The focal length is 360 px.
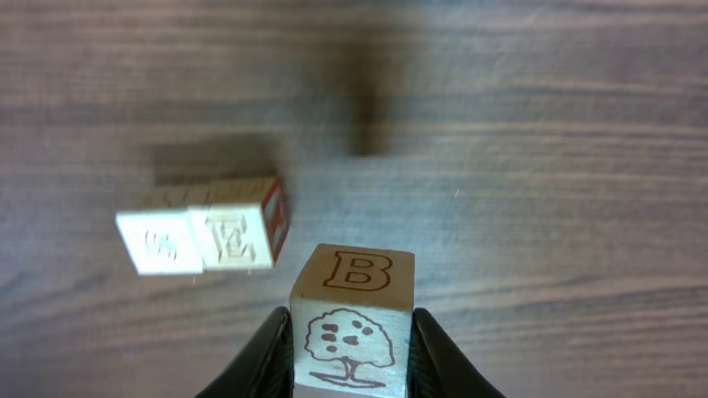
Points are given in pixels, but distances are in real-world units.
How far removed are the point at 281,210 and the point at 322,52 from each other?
0.070 meters

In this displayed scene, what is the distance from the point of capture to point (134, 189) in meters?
0.171

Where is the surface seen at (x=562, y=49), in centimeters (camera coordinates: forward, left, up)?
(13.1, -7.8, 5.5)

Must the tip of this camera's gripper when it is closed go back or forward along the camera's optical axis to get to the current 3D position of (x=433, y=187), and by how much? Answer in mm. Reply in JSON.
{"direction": "forward", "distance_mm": 65}

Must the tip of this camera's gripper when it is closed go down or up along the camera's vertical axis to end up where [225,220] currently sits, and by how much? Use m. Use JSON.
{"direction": "up", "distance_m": 0.026}

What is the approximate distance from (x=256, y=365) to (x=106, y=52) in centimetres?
14.4

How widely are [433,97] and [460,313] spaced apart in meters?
0.115

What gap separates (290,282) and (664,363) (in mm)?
209

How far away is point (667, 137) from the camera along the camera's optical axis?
0.143 meters

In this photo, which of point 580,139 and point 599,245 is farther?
point 599,245

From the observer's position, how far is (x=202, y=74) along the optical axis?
0.475ft

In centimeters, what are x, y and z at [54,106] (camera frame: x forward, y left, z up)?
(15.5, 12.9, 4.0)

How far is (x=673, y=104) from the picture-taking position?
13.7 cm

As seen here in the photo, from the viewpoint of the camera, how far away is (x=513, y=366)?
0.674 ft

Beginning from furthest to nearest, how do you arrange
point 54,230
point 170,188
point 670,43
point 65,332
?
1. point 65,332
2. point 54,230
3. point 170,188
4. point 670,43

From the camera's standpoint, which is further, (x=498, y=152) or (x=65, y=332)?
(x=65, y=332)

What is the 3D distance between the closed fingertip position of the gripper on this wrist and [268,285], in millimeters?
107

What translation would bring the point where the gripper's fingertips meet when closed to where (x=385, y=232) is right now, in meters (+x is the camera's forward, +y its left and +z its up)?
(0.077, -0.017, 0.018)

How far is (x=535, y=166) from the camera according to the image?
0.152 metres

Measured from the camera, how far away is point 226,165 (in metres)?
0.162

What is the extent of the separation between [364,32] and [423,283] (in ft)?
0.397

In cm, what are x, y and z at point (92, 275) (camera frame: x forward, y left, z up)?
(19.7, 14.3, -4.3)

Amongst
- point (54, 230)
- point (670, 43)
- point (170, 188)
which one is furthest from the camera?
point (54, 230)

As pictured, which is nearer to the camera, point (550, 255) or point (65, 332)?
point (550, 255)

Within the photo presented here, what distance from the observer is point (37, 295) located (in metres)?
0.207

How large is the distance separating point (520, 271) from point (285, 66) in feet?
0.474

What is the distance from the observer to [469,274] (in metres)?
0.179
